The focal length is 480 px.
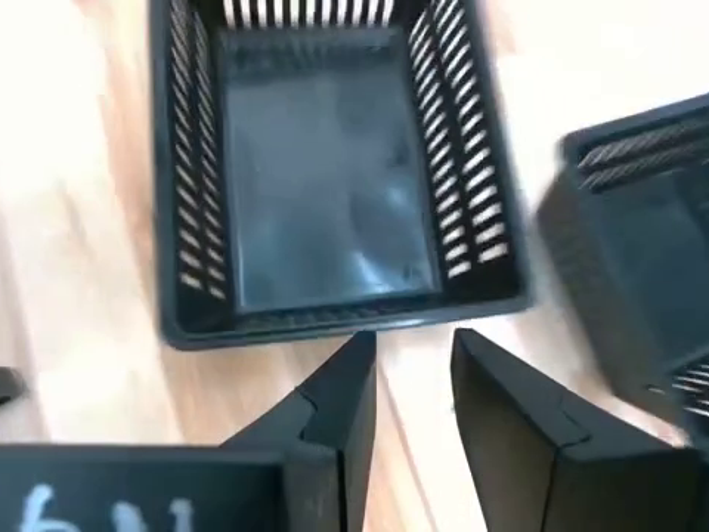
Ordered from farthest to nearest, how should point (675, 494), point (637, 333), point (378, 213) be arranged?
1. point (378, 213)
2. point (637, 333)
3. point (675, 494)

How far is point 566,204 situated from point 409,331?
75mm

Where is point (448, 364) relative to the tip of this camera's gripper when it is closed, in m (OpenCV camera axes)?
(0.022, 0.019, 0.077)

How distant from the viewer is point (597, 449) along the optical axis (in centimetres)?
5.5

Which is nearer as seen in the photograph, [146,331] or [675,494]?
[675,494]

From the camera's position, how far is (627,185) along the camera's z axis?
0.210m

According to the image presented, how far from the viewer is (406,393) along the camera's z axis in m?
0.181

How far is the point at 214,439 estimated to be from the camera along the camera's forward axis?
17.0 cm

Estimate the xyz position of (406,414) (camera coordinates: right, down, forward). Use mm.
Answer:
(20, 56, 180)

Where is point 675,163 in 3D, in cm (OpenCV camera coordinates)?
(14.3, -4.6, 20.7)

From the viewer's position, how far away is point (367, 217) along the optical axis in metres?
0.196

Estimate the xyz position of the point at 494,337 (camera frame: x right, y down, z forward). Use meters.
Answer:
(0.056, 0.029, 0.191)

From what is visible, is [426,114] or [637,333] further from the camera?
[426,114]

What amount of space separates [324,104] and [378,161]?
0.112 feet

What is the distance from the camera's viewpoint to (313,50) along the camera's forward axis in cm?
20.9

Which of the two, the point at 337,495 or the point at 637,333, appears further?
the point at 637,333

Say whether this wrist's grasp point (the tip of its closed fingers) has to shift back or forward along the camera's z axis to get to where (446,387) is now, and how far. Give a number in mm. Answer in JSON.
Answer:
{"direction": "forward", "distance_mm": 75}

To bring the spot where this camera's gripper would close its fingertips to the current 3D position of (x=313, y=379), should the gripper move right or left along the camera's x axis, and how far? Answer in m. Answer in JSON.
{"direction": "left", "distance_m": 0.021}

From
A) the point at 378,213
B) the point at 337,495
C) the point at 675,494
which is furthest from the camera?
the point at 378,213

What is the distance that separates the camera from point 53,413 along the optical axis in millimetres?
166

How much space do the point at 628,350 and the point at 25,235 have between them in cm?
22.1

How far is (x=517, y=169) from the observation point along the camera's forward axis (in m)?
0.207

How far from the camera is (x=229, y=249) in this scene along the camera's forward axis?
184 mm

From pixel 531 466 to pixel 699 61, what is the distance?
256 millimetres

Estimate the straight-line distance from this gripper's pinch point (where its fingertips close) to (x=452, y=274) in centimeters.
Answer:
8.2

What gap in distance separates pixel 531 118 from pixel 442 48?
0.056 m

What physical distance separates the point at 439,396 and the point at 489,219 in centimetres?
7.1
